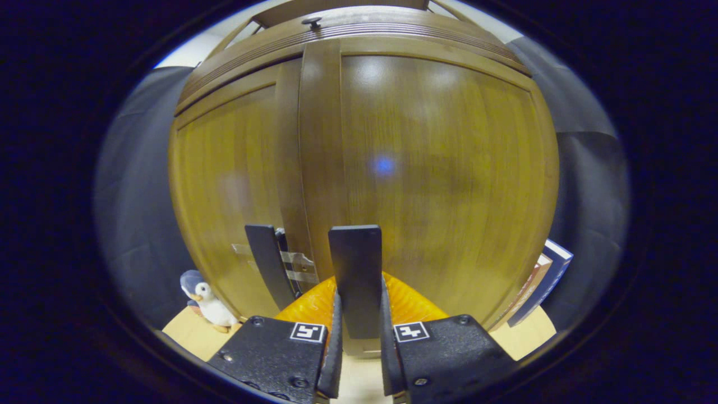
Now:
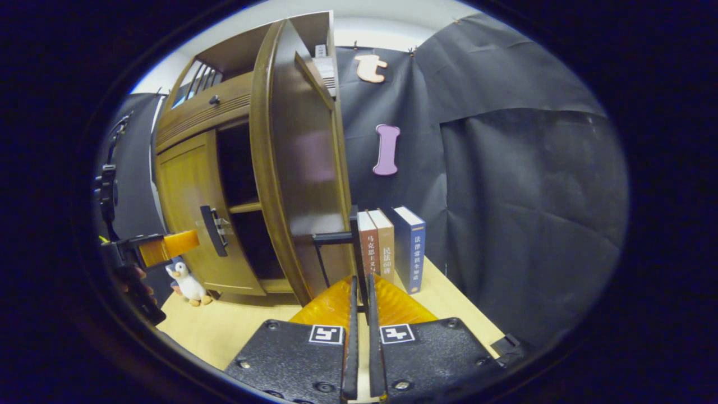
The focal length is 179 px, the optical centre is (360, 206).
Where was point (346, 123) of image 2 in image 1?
hidden
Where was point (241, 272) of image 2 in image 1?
hidden
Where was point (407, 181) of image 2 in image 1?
hidden
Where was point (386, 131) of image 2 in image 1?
hidden
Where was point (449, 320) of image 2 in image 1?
on the gripper
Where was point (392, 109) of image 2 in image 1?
hidden
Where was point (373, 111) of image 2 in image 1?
hidden
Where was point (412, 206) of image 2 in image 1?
hidden
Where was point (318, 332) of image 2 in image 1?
on the gripper
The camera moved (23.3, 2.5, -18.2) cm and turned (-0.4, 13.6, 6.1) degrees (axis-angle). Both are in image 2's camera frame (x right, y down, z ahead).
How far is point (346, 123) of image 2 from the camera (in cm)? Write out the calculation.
In image 1: hidden, so can't triangulate
Estimated depth ≈ 89.6 cm
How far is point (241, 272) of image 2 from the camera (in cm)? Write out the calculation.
In image 1: hidden, so can't triangulate
Estimated depth ≈ 38.6 cm
